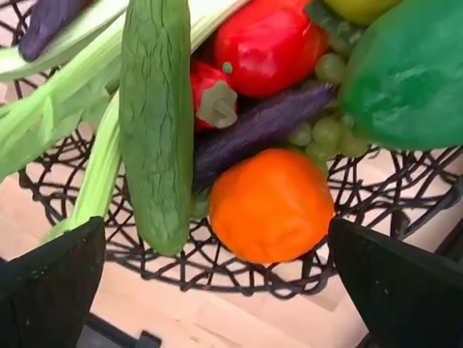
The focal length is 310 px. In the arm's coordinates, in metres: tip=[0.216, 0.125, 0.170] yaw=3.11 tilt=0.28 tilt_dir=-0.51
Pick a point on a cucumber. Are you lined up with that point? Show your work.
Cucumber: at (156, 126)
Spot straight below the gripper: (242, 181)
Error right in the image ≈ -0.043 m
Error up in the image ≈ 0.031 m
Image right, in the arm's axes = (cos(yaw), sin(yaw)) = (cos(3.11), sin(3.11)) = (-1.000, 0.032)
Image up, in the arm's axes = (-sin(yaw), cos(yaw)) = (-0.032, -1.000)
Move = error right × image right + error up × image up = -0.043 × (-1.000, 0.032) + 0.031 × (-0.032, -1.000) = (0.042, -0.032) m
Target = tip + move = (0.216, 0.125) + (0.042, -0.032) = (0.258, 0.093) m
Distance to move = √(0.042² + (-0.032)²) = 0.053 m
Lined up (within 0.02 m)? 0.053 ≥ 0.02, so no
